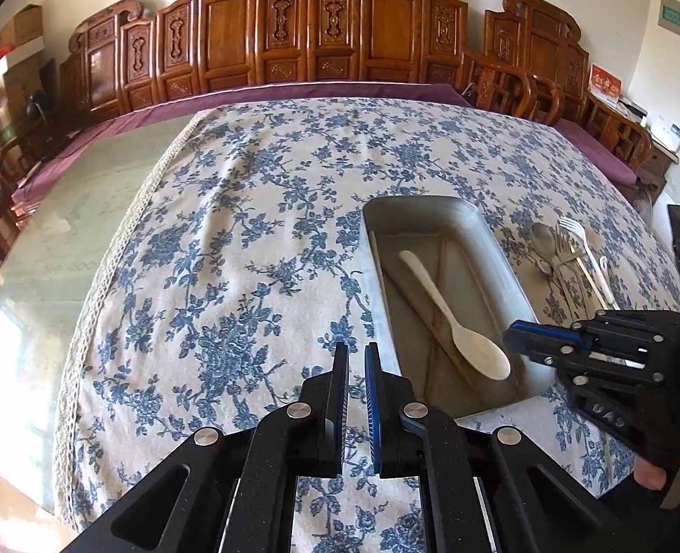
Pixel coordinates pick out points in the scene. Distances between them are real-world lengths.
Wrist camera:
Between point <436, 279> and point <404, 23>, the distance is 125.5 centimeters.
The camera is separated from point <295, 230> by 32.3 centimeters.
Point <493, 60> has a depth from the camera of 78.7 centimeters.
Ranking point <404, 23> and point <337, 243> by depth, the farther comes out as point <404, 23>.
